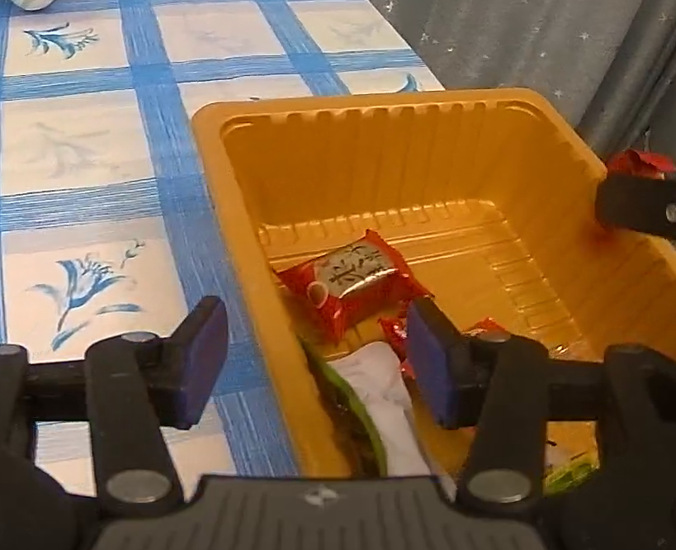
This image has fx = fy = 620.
Query: When you look at this picture and think about how far things are from the camera, which would you say is nearer, pixel x=509, y=192 or pixel x=626, y=55?
Result: pixel x=509, y=192
Query: State how much farther from the camera pixel x=313, y=123 is than pixel x=120, y=488. (in cm) Roughly is fine.
Result: approx. 23 cm
Query: I'm trying to tell which is farther from the camera, pixel x=236, y=369 or pixel x=540, y=7.
Result: pixel x=540, y=7
Query: Could you estimate how far pixel x=111, y=362 is from the camera? (in cm) Roughly is fine.
Result: approx. 9 cm
Query: Distance between pixel x=111, y=362 and pixel x=509, y=192 please
(in cm) Roughly is fine.
Result: approx. 31 cm
